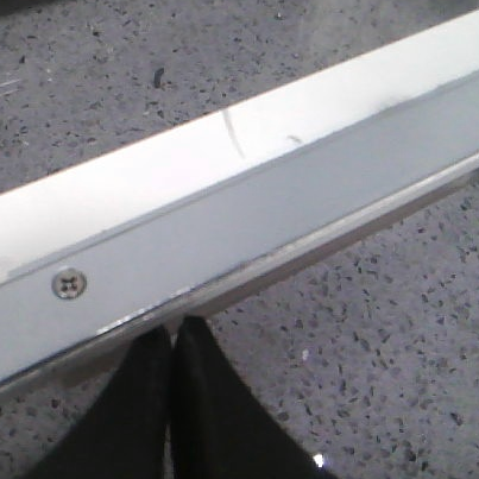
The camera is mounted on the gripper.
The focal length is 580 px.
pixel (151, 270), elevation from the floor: 0.07 m
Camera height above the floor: 0.16 m
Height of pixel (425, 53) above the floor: 0.07 m
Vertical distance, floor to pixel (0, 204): 0.07 m
